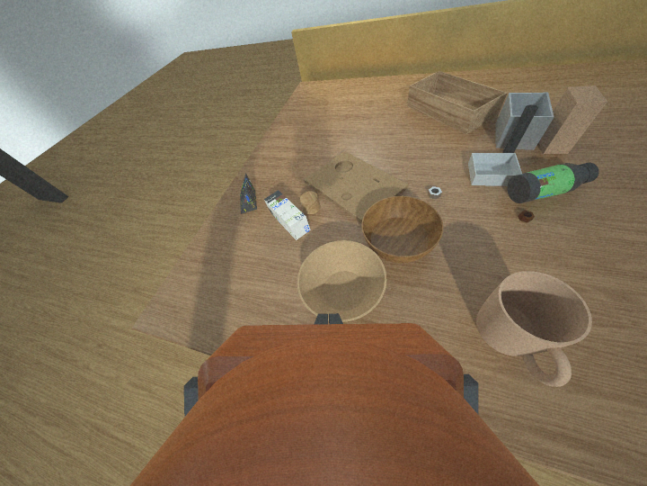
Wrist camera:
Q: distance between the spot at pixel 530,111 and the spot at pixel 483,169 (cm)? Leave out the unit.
10
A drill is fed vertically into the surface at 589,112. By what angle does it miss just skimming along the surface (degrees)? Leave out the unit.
0
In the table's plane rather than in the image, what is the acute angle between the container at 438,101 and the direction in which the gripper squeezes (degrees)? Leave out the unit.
59
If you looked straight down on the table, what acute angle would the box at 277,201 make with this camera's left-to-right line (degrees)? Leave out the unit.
52
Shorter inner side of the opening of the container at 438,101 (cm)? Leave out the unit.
9
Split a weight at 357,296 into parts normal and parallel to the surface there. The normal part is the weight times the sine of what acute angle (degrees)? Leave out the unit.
89
